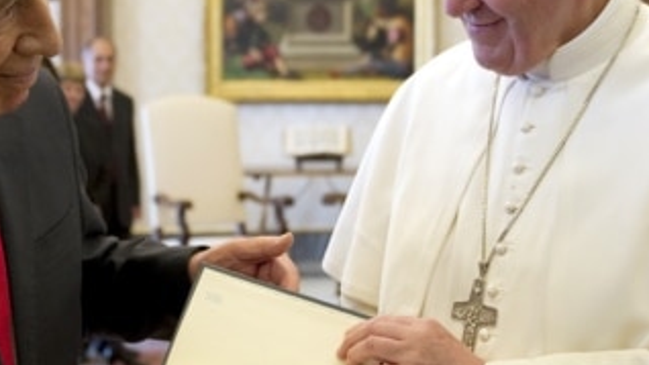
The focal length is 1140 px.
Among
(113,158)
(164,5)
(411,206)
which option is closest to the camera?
(411,206)

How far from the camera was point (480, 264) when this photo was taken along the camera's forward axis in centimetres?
179

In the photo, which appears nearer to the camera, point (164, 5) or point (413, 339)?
point (413, 339)

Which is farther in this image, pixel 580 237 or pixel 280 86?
pixel 280 86

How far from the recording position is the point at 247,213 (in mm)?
9119

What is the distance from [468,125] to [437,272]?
0.26m

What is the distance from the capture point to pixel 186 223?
24.8ft

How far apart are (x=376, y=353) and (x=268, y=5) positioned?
25.7ft

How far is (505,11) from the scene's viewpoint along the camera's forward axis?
1.65 m

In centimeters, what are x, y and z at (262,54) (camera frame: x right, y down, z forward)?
(-50, -104, 919)

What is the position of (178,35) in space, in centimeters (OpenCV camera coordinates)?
(-118, -119, 918)

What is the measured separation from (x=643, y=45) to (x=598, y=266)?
37 cm

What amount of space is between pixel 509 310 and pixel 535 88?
37 centimetres

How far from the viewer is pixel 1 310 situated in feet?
4.85

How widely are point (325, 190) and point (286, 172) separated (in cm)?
64

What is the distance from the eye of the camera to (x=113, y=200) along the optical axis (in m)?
6.84

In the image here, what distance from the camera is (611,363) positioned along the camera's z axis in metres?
1.58

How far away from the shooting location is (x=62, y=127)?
1.75 m

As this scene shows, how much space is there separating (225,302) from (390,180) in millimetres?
463

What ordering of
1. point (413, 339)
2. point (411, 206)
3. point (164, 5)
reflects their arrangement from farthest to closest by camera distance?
point (164, 5), point (411, 206), point (413, 339)

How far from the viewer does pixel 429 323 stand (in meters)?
1.56

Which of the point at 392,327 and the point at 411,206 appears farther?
the point at 411,206

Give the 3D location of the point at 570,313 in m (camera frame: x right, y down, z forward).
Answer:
(0.35, 0.19, 1.68)
